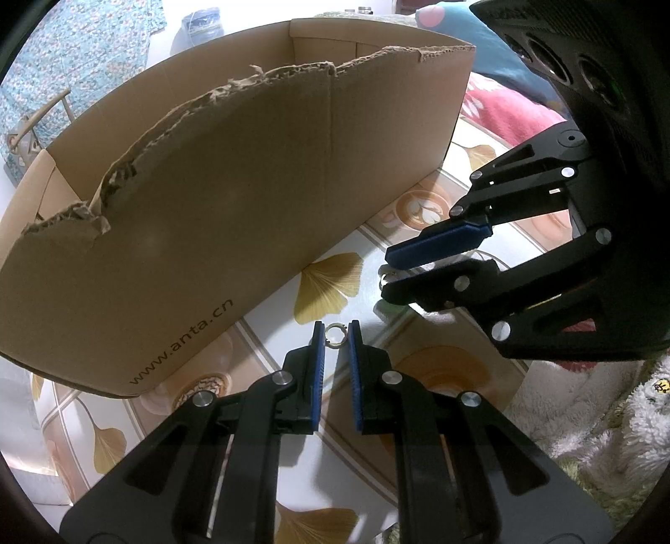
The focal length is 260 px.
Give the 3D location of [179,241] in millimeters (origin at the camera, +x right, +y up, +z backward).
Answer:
(-51, 8, -71)

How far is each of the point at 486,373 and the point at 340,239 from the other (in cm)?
11.7

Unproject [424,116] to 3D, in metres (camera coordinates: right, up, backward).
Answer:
(0.050, 0.088, -0.125)

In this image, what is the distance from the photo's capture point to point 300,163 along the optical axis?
0.09 meters

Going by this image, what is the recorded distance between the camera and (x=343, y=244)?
159 millimetres

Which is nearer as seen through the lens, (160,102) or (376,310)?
(376,310)

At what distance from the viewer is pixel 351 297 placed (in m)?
0.14

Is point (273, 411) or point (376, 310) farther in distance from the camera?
point (376, 310)

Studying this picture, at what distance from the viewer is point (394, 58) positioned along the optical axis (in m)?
0.08

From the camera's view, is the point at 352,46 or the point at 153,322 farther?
the point at 352,46

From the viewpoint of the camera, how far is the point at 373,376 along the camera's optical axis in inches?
3.22

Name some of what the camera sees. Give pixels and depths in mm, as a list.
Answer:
- worktop [369, 268]: 150 mm

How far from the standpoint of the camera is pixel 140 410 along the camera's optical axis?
0.10 metres

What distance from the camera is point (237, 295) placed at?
11.7cm

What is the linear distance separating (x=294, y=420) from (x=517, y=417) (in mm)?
123

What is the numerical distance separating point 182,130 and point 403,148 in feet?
0.40

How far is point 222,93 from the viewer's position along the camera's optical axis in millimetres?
50

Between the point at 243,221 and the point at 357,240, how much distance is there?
3.36 inches
